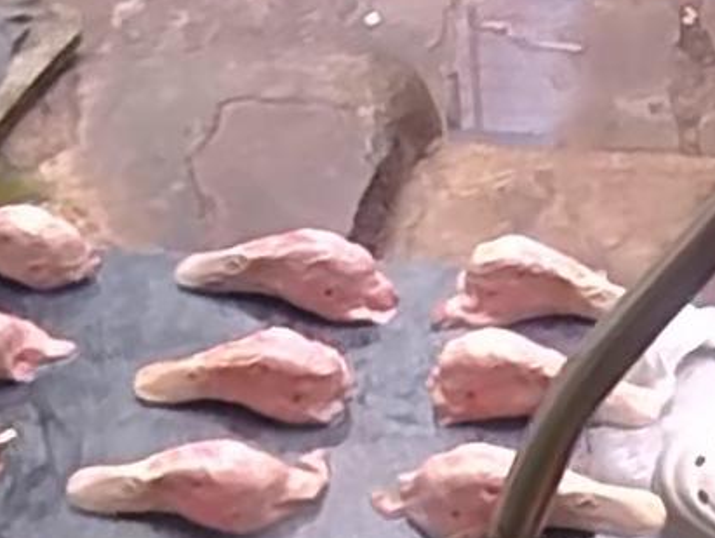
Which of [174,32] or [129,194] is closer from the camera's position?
[129,194]

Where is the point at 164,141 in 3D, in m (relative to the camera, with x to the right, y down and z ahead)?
(-0.173, -0.116, 1.173)

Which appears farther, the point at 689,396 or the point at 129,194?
the point at 129,194

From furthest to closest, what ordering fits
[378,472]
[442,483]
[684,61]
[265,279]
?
1. [684,61]
2. [265,279]
3. [378,472]
4. [442,483]

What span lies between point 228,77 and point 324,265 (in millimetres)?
482

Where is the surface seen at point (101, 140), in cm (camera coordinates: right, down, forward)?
(-22.6, -11.6, 116.4)

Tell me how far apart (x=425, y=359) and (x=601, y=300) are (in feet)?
0.384

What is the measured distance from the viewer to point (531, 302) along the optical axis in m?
0.791

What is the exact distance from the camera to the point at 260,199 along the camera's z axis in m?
1.068

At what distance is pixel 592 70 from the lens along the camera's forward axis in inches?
74.24

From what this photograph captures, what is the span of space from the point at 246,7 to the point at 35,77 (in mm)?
918

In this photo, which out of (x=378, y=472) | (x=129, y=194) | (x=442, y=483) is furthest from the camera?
(x=129, y=194)

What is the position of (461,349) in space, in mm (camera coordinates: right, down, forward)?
(61, 47, 734)

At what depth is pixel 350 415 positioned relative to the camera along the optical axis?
77.1cm

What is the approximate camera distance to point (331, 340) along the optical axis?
31.65 inches

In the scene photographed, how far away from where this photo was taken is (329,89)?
121.0cm

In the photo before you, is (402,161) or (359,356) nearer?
(359,356)

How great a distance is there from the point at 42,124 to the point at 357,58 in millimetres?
295

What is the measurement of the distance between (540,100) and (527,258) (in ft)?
3.623

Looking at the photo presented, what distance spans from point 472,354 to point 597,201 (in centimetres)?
46.5

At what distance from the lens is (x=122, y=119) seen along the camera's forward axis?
1.188 meters

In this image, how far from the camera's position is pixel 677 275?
0.663 ft

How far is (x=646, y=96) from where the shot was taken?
1.838 meters
